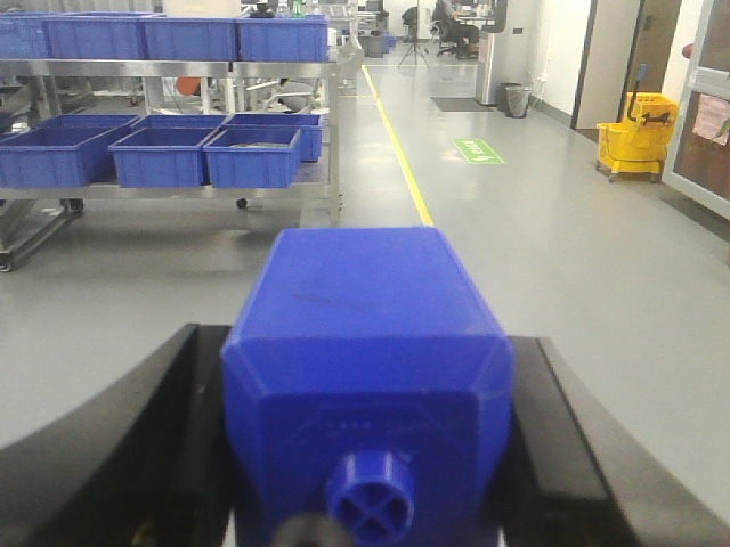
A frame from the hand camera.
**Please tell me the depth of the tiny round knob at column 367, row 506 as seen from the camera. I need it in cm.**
7.9 centimetres.

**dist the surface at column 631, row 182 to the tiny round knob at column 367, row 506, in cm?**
382.7 centimetres.

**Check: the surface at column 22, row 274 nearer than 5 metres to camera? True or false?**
True.

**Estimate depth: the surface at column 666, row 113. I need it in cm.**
332.9 centimetres.

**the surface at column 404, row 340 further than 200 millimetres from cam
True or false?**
False.

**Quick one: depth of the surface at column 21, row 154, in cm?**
218.5 centimetres.

